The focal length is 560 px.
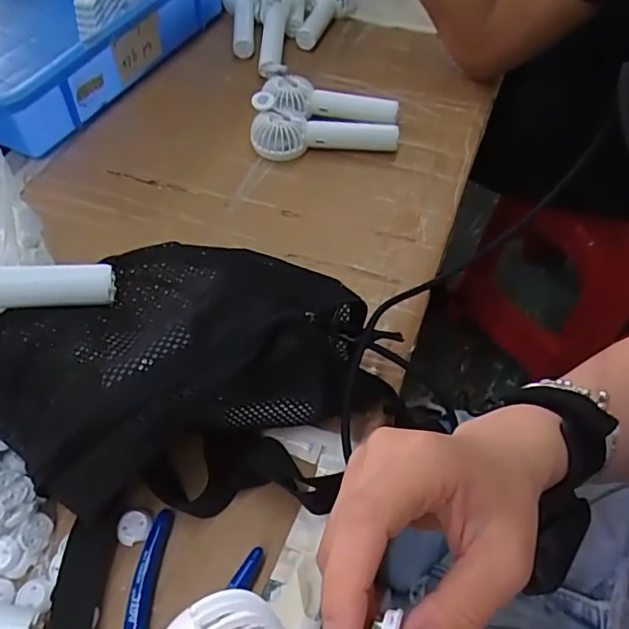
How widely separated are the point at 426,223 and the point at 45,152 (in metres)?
0.381

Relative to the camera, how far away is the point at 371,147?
560 mm

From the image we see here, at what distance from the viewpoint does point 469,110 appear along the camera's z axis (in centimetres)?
60.2

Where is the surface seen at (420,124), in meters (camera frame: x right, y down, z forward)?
(0.112, -0.201, 0.591)

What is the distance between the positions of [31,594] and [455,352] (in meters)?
1.047

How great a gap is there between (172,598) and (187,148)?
0.410 metres

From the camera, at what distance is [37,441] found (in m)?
0.320

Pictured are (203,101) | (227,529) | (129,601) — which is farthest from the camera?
(203,101)

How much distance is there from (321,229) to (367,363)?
139mm

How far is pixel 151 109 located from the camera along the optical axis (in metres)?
0.596

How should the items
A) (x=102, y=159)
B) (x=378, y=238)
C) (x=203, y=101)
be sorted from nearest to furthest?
(x=378, y=238)
(x=102, y=159)
(x=203, y=101)

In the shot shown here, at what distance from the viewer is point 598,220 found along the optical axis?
94.1 cm

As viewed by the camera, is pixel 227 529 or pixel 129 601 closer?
pixel 129 601

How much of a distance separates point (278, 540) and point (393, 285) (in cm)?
21.7

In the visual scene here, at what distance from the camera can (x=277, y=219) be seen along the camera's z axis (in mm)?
500

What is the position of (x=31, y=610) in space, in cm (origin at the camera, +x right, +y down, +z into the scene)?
(-15.8, 16.5, 31.1)

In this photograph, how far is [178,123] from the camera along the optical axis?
0.582 m

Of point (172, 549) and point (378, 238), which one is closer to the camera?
point (172, 549)

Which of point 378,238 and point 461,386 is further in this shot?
point 461,386

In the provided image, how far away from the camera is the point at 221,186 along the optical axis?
52.7cm

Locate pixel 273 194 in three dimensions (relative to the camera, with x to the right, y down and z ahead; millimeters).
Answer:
(-38, -111, 516)

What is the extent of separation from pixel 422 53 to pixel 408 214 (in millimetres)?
281

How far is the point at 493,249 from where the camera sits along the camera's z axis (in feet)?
3.666
